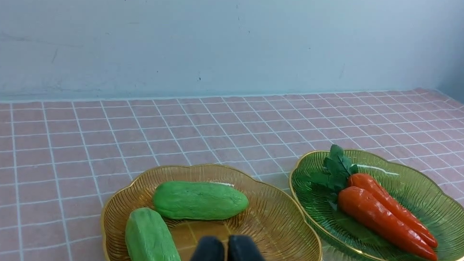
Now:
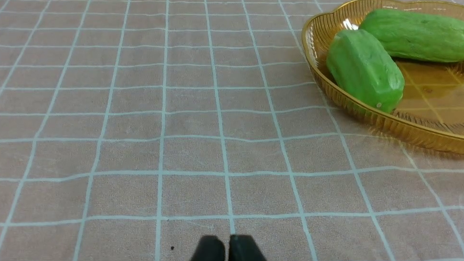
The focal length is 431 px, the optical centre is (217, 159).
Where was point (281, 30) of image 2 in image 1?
[88, 195]
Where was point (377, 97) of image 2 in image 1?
out of view
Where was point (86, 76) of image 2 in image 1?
out of view
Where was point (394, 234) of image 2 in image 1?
out of view
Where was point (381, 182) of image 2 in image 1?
out of view
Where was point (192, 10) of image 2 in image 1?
[1, 179]
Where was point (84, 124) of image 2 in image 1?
out of view
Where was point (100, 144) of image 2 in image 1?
out of view
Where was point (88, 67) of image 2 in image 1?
out of view
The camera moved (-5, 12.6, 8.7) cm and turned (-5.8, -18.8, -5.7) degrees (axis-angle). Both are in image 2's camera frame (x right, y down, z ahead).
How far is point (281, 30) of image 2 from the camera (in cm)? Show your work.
In image 1: (88, 195)
Lens distortion: small
With the camera's turn undone = (88, 195) rotated by (5.8, 18.8, 5.7) degrees = (232, 145)
Parallax in y = 145 − 30 = 115 px
Pixels from centre = 145 − 159 = -14 px
Depth = (focal length × move down − pixels from centre × move ahead) / parallax = (431 × 12.6 − (-14) × 8.7) / 115 = (5430.6 − (-121.8)) / 115 = 5552.4 / 115 = 48.3 cm
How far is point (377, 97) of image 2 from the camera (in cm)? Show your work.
In image 1: out of view, so can't triangulate
Depth by eye ≈ 33.2 cm
